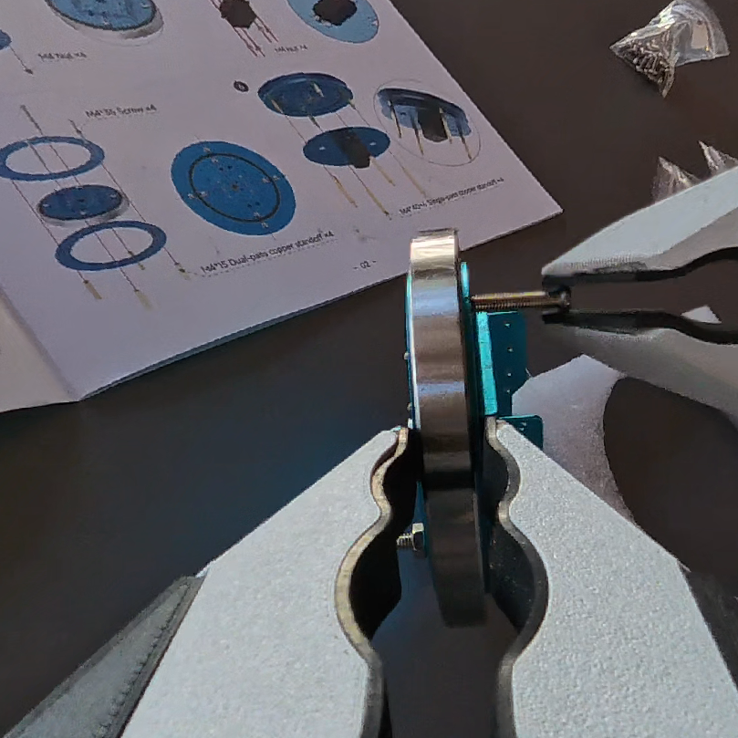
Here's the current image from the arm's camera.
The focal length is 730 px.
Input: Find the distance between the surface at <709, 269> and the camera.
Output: ~34 centimetres
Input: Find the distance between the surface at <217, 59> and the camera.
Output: ~30 centimetres
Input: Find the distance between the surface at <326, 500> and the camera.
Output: ~11 centimetres
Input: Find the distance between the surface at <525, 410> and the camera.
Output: ~24 centimetres
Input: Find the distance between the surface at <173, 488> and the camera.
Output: ~20 centimetres
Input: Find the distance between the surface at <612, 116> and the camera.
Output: ~38 centimetres
